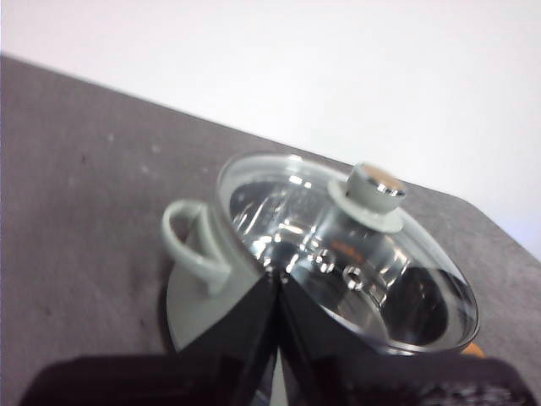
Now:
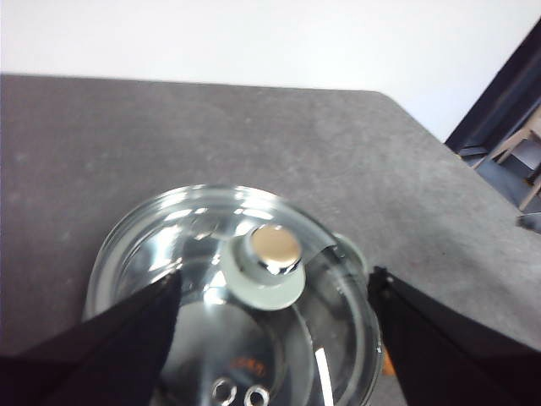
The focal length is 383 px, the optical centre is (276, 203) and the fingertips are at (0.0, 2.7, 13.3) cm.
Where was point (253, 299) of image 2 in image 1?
[356, 213]
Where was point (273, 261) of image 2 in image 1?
[381, 183]
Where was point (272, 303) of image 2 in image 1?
[372, 222]
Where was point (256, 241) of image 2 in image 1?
[367, 168]
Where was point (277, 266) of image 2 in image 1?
[383, 187]
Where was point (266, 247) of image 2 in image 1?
[374, 173]
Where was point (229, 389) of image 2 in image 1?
[330, 257]
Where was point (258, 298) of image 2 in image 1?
[360, 215]
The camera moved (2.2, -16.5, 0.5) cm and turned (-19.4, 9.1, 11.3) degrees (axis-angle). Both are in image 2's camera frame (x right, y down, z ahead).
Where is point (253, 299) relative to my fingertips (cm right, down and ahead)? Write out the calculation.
Match in image 1: (356, 213)
Lens distortion: small
Corrected for the turn = (356, 213) rotated by (19.4, -9.1, -11.3) degrees = (284, 70)
Parallax in y = 70 − 299 = -229 px
Pixels from centre = 70 − 203 = -133 px
Depth = (focal length × move down − pixels from centre × move ahead) ÷ parallax = (383 × (-16.5) − (-133) × 0.5) ÷ (-229) = (-6319.5 − (-66.5)) ÷ (-229) = -6253 ÷ (-229) = 27.3 cm
Right of the camera = (x − centre x) × depth ÷ focal length = (253 − 276) × 27.3 ÷ 383 = -1.6 cm
Down from the camera = (y − centre y) × depth ÷ focal length = (299 − 203) × 27.3 ÷ 383 = 6.8 cm
From the fingertips = (right, down, depth) − fingertips = (-1.6, 6.8, 27.3) − (0.0, 2.7, 13.3) = (-1.6, 4.1, 14.0) cm
Between the fingers? no
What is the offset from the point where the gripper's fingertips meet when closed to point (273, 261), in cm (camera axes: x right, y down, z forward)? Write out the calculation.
Match in image 1: (381, 183)
Lens distortion: small
Corrected for the turn = (381, 183) rotated by (19.4, -9.1, -11.3) degrees = (304, 33)
Parallax in y = 33 − 261 = -228 px
Pixels from centre = 33 − 203 = -170 px
Depth = (focal length × move down − pixels from centre × move ahead) ÷ parallax = (383 × (-16.5) − (-170) × 0.5) ÷ (-228) = (-6319.5 − (-85)) ÷ (-228) = -6234.5 ÷ (-228) = 27.3 cm
Right of the camera = (x − centre x) × depth ÷ focal length = (273 − 276) × 27.3 ÷ 383 = -0.2 cm
Down from the camera = (y − centre y) × depth ÷ focal length = (261 − 203) × 27.3 ÷ 383 = 4.1 cm
From the fingertips = (right, down, depth) − fingertips = (-0.2, 4.1, 27.3) − (0.0, 2.7, 13.3) = (-0.2, 1.4, 14.0) cm
Between the fingers? no
